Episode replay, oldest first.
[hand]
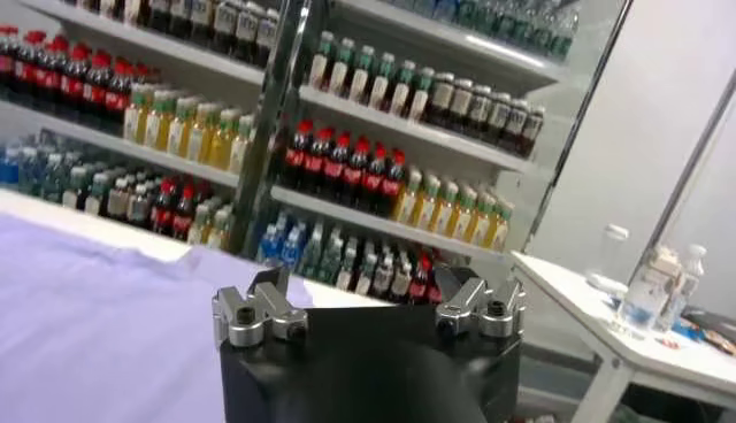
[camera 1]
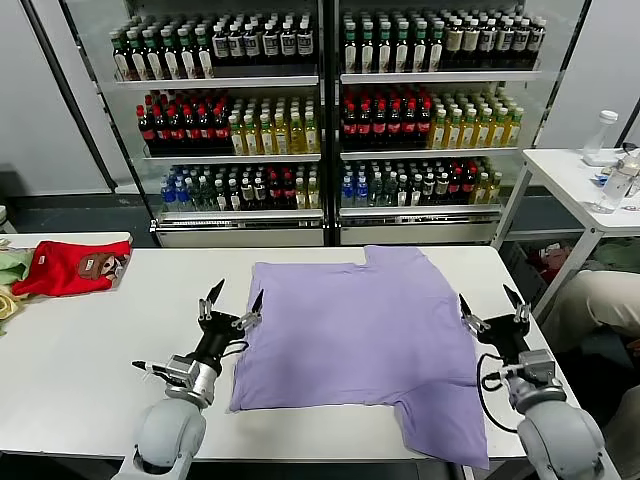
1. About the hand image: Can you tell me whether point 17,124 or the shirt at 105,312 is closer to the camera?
shirt at 105,312
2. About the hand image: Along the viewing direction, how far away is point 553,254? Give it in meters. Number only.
2.09
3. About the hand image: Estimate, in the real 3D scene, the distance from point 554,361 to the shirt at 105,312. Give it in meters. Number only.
2.52
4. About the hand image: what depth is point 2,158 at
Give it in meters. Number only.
1.27
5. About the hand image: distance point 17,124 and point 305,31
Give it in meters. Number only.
1.18
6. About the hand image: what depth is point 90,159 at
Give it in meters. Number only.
1.44
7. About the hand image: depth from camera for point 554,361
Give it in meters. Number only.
2.32
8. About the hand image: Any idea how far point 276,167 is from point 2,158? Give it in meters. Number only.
0.91
